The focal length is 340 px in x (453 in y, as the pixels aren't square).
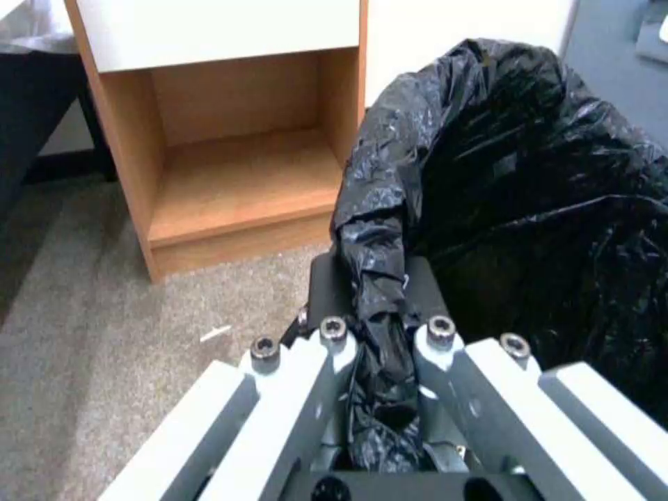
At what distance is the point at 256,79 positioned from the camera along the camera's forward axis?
2.554 feet

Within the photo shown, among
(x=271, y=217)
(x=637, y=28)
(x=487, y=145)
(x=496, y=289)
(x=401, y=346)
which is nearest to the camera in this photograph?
(x=401, y=346)

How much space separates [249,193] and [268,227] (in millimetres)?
75

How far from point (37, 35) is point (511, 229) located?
22.73 inches

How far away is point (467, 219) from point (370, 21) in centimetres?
79.3

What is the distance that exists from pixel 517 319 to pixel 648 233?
75 mm

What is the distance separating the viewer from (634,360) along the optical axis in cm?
19.4

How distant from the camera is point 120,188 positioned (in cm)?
79.8

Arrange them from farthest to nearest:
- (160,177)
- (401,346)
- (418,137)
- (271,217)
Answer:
(160,177)
(271,217)
(418,137)
(401,346)

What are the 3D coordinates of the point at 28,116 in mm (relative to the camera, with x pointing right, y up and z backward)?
(-412, 134, -455)

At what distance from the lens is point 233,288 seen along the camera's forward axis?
1.931ft

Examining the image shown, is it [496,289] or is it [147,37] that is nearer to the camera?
[496,289]

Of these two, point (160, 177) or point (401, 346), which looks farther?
point (160, 177)

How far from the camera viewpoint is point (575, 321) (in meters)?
0.21

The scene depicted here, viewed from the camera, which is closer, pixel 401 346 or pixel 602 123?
pixel 401 346

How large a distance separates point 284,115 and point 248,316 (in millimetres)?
436

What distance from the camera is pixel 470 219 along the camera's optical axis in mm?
196

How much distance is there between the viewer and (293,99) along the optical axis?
821 mm

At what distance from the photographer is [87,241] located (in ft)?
2.20

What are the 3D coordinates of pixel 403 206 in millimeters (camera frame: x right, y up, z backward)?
(22, 10, -107)

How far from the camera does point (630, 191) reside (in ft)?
0.59

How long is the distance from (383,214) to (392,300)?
22mm

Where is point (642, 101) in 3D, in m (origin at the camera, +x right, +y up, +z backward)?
(0.774, 0.275, -0.839)
